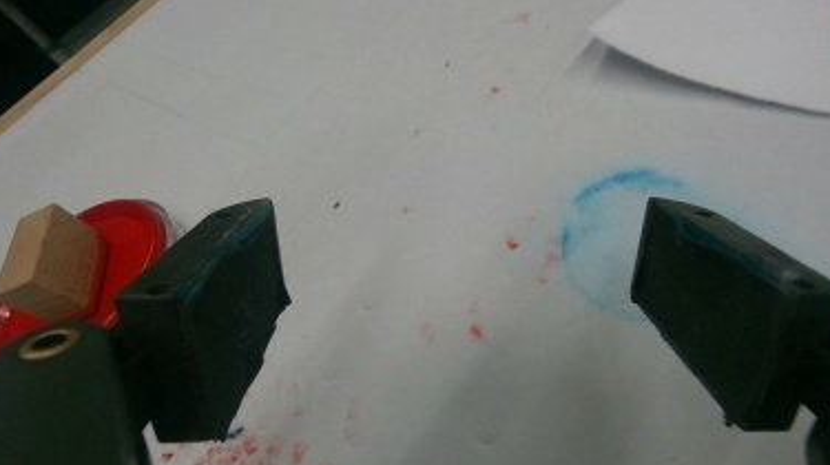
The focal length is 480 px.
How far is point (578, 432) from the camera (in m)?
0.111
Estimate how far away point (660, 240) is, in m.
0.096
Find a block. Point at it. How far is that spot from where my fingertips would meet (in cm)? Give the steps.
Where the fingertips would meet: at (455, 238), depth ~ 10.8 cm
Block: at (52, 264), depth ~ 15.9 cm
Ahead = object depth - fingertip depth = 15.9 - 10.8 = 5.1 cm
Right of the fingertips ~ -13.2 cm
Down from the fingertips ~ 0.6 cm
Total distance = sqrt(ahead**2 + right**2 + down**2) = sqrt(5.1**2 + (-13.2)**2 + 0.6**2) = 14.2 cm
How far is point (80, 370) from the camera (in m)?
0.061
